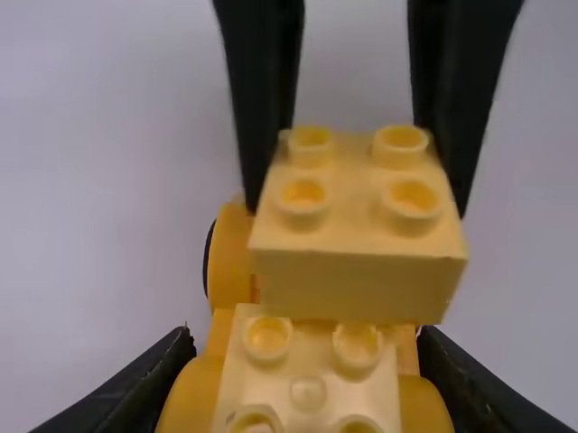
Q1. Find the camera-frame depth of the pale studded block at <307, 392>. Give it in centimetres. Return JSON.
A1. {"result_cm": 6.4}

